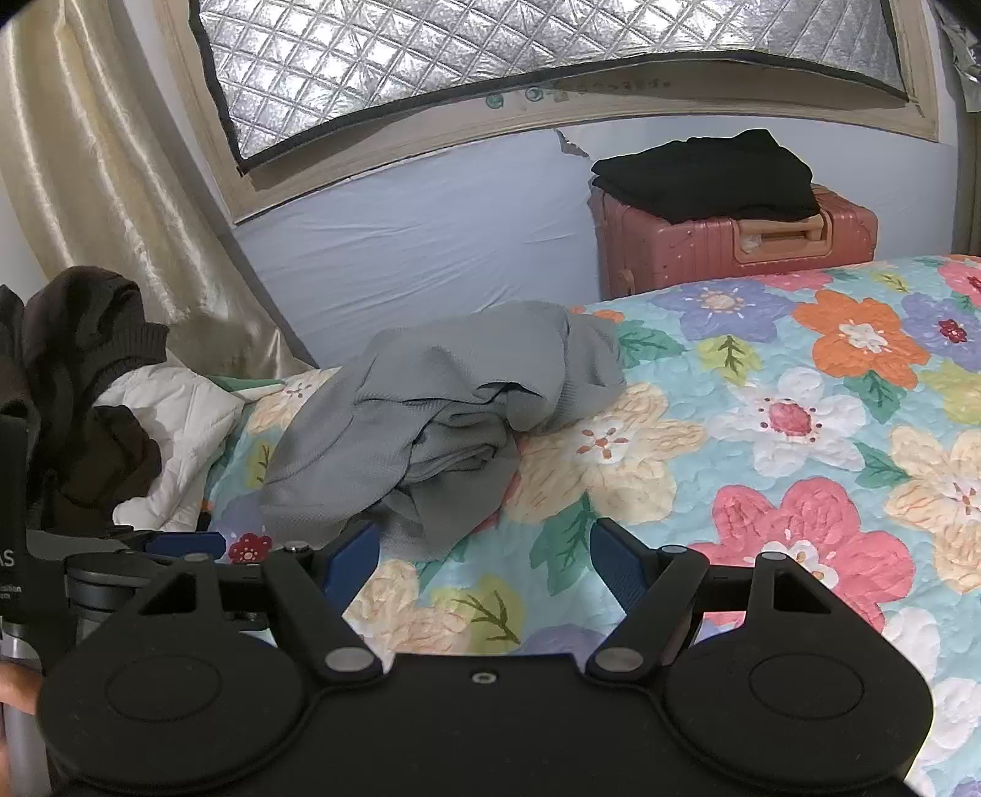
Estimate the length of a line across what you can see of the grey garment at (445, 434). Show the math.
True size: about 18.7 cm
Endpoints: (367, 349), (502, 495)
Size in the image = sqrt((502 - 367)^2 + (495 - 349)^2) = 199 px
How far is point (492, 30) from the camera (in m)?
0.52
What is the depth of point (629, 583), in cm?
10.2
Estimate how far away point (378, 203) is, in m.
0.81
